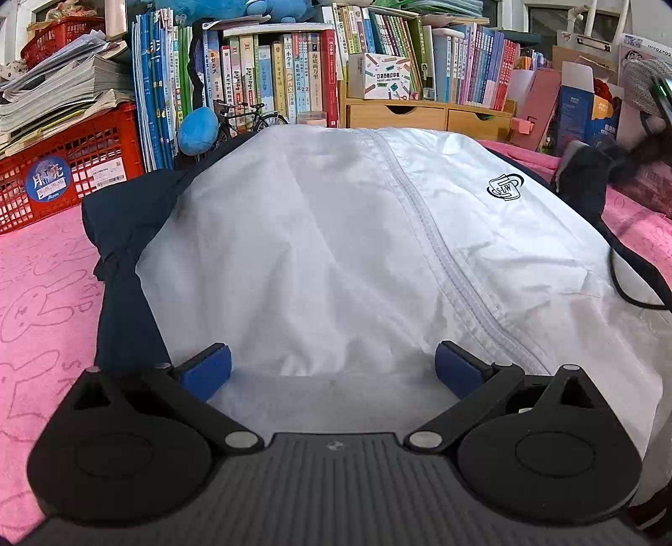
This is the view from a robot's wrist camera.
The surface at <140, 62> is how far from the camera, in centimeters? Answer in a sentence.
The z-distance from the camera to the surface at <140, 62> is 32.7 centimeters.
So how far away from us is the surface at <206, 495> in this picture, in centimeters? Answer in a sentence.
The z-distance from the camera to the surface at <206, 495> is 4.1 centimeters.
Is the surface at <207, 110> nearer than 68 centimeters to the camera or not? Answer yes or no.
yes
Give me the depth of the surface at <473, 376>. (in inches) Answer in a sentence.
The range from the camera to the surface at <473, 376> is 3.9 inches.
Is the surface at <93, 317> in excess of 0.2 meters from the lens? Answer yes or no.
no
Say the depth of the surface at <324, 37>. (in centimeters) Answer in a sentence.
The z-distance from the camera to the surface at <324, 37> is 44.2 centimeters.
